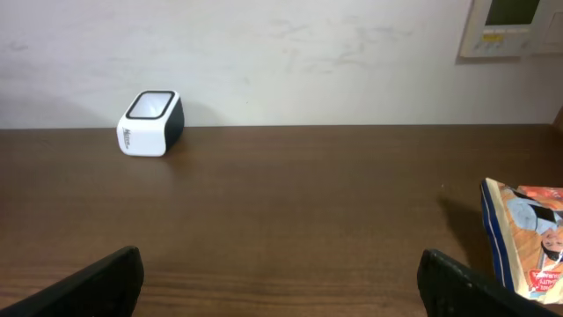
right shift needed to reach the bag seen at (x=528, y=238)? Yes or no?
Yes

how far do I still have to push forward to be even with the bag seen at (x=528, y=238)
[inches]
5.4 inches

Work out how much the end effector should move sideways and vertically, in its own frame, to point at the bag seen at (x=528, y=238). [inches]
9.1 inches to the right, then 4.2 inches down

